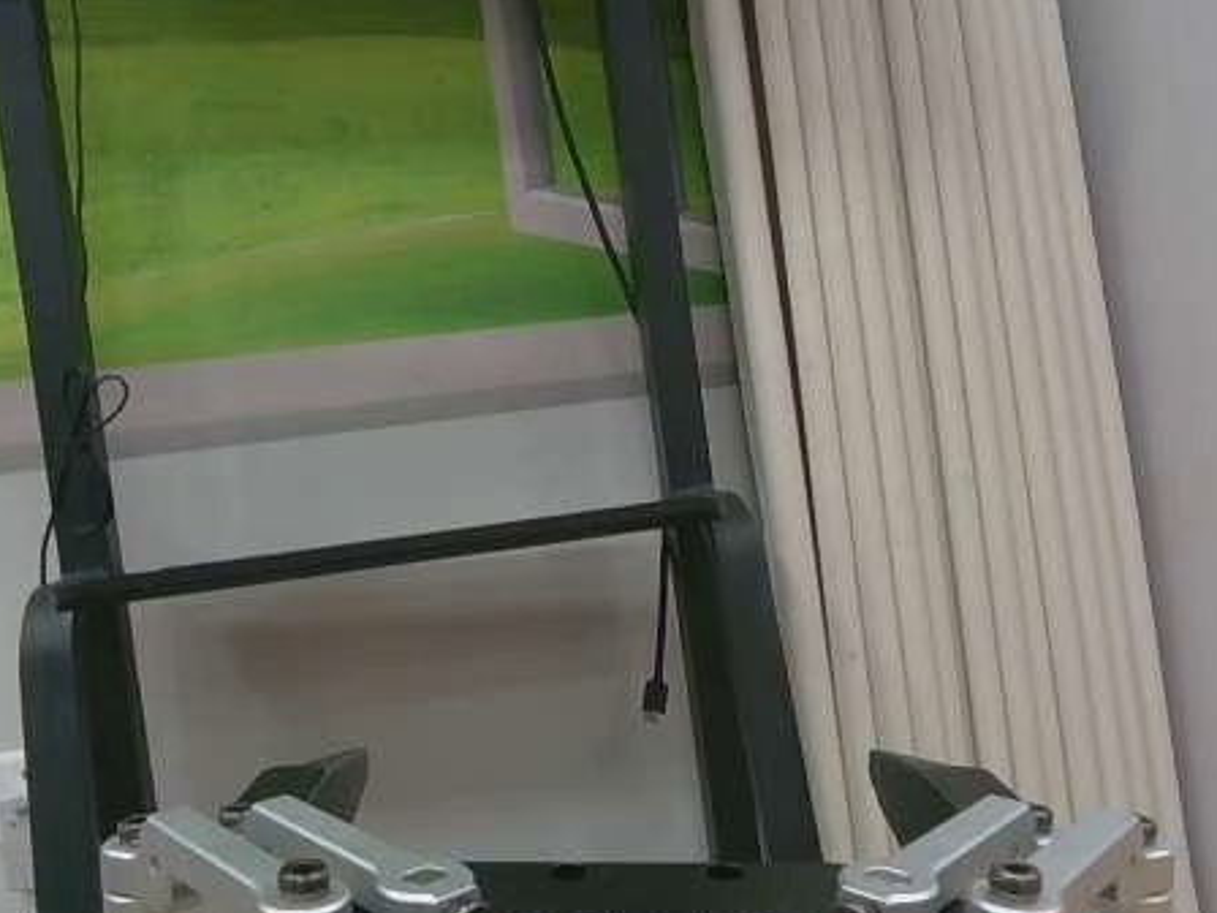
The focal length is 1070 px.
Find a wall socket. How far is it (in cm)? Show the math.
Pixel: (4, 770)
Opposite edges: (1, 754), (16, 892)
Span in pixels = sqrt((16 - 1)^2 + (892 - 754)^2) = 139 px
Real span: about 12.7 cm
Distance = focal length * real span / span in pixels = 1070 * 12.7 / 139 = 97.8 cm
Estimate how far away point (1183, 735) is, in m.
1.058
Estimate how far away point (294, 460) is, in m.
1.034
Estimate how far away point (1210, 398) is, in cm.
96.5
